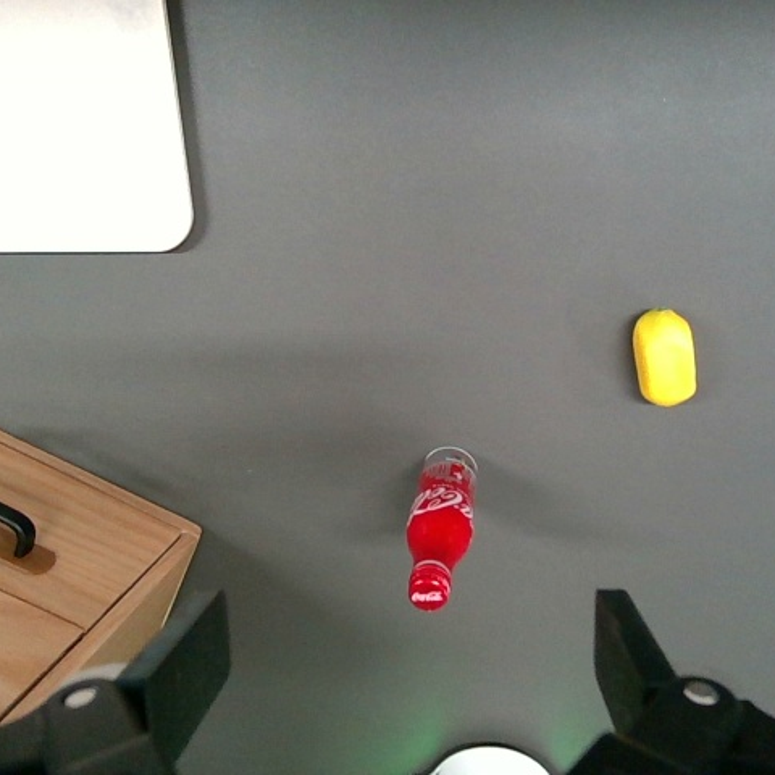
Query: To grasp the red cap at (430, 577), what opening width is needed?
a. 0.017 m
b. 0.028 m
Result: b
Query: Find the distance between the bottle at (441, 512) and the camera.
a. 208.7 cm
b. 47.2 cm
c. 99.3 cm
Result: b
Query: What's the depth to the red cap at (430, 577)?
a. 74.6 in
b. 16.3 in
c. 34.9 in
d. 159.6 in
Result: b
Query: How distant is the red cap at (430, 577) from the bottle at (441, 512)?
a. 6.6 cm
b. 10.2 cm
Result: a
